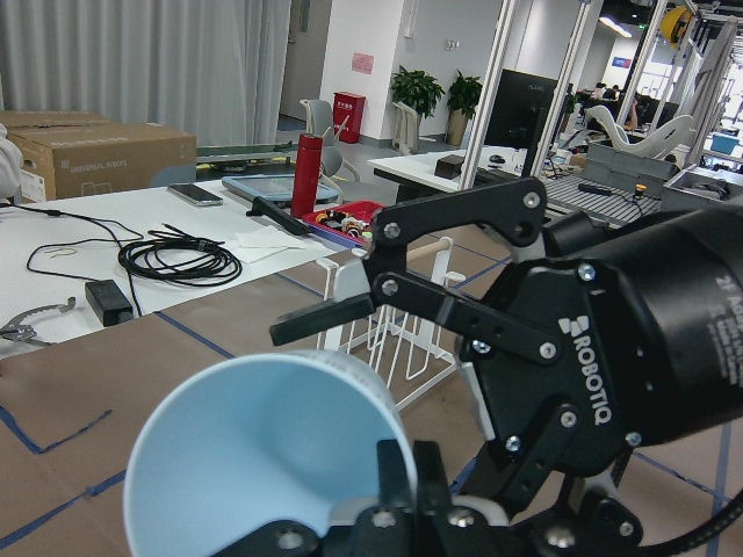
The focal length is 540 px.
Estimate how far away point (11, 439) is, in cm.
50.9
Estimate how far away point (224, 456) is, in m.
0.186
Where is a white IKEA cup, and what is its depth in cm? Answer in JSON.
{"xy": [267, 438], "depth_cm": 20.0}
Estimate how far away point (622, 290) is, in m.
0.175
